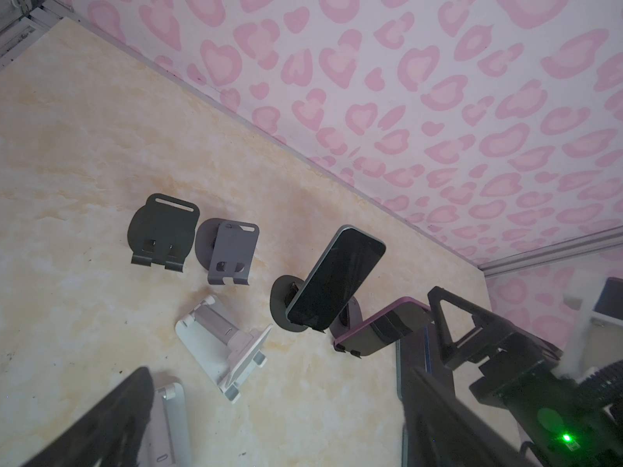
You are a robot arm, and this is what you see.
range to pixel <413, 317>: 38.1 cm
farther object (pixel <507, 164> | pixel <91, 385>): pixel <507, 164>
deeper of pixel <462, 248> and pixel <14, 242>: pixel <462, 248>
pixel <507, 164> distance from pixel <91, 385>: 75.1 cm
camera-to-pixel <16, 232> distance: 24.1 cm
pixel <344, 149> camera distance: 57.1 cm
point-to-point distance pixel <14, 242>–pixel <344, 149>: 53.6 cm
